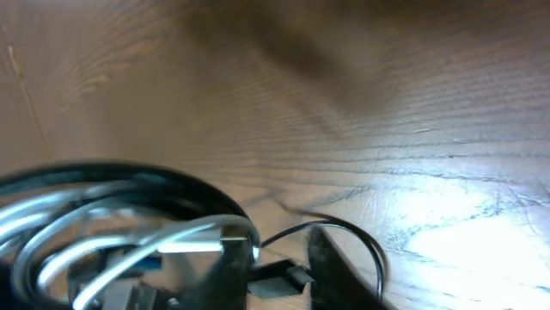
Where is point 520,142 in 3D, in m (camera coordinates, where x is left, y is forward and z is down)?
(-0.132, 0.147, -0.006)

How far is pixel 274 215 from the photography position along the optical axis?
10.83 inches

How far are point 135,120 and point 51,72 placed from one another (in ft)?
1.105

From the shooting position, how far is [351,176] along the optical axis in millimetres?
213

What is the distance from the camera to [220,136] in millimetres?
296

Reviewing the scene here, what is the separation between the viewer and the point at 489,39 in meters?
0.144

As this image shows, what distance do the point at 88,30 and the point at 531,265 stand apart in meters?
0.564

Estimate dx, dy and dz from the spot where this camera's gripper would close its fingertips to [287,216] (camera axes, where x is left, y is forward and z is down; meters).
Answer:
(-0.014, 0.171, 0.025)

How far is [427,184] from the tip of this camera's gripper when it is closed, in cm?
13.4

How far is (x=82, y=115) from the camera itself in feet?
1.740

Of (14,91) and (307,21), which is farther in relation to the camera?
(14,91)

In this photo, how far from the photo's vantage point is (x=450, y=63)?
157mm

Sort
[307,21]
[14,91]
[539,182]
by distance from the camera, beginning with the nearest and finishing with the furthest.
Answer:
1. [539,182]
2. [307,21]
3. [14,91]

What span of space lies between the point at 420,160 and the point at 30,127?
0.945 metres

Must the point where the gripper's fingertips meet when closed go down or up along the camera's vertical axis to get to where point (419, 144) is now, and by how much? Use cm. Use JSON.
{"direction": "up", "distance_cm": 4.1}

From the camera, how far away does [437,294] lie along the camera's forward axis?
19.5cm

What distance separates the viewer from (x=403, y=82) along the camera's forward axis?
17.5cm

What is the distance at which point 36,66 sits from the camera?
2.067 feet

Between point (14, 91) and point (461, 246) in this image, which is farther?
point (14, 91)

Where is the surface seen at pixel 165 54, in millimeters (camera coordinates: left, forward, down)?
(123, 319, -114)

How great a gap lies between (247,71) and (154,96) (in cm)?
16.5

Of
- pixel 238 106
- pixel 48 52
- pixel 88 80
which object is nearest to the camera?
pixel 238 106

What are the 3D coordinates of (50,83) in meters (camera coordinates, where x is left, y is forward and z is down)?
(0.486, 0.604, -0.152)

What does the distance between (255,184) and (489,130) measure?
192mm

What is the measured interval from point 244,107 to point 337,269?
0.212 metres

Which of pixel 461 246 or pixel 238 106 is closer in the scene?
pixel 461 246

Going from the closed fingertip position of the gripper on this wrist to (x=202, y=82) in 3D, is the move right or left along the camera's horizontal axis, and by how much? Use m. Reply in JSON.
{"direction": "left", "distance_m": 0.073}
